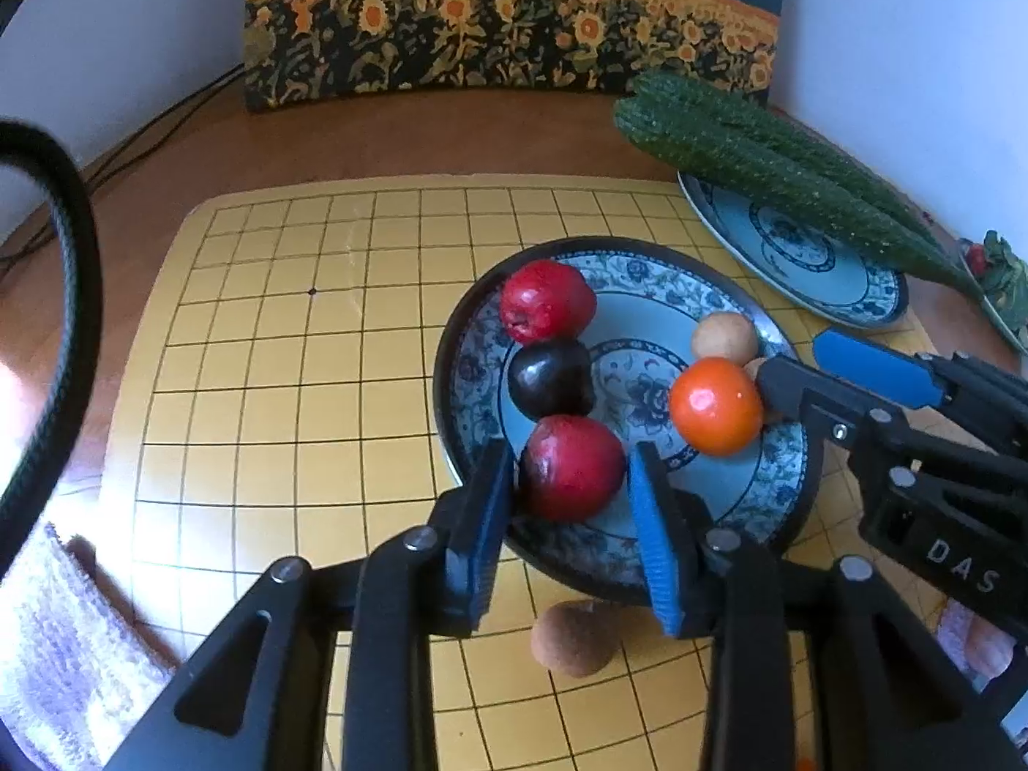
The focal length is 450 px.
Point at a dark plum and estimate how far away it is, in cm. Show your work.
Pixel: (549, 376)
Opposite edges: (507, 385), (590, 374)
Span in pixels = √((590 - 507)² + (385 - 374)²) = 84 px
Physical span ≈ 2.6 cm
Distance = focal length × physical span / span in pixels = 450 × 2.6 / 84 = 13.9 cm
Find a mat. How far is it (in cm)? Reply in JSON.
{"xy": [292, 351], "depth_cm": 14.8}
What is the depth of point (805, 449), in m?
0.15
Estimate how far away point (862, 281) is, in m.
0.25
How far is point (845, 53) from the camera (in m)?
0.37
